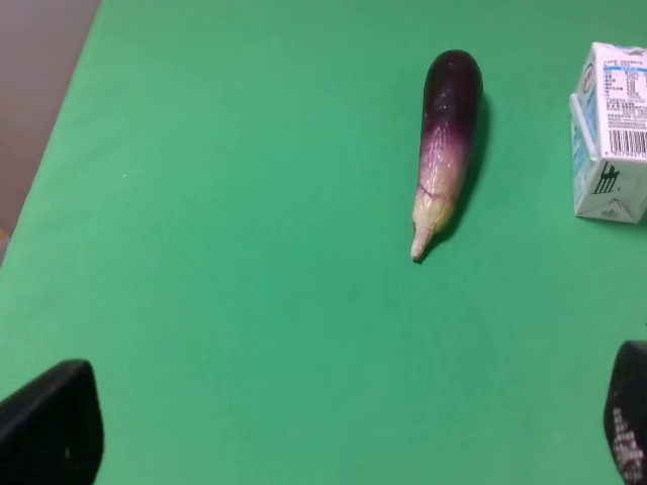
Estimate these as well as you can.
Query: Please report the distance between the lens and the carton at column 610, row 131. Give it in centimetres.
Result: Somewhere near 37.1 centimetres.
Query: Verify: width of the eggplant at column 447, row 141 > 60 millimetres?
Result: no
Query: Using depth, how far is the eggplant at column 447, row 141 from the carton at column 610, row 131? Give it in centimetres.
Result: That's roughly 9.7 centimetres.
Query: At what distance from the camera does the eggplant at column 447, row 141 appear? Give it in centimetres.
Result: About 41.1 centimetres.
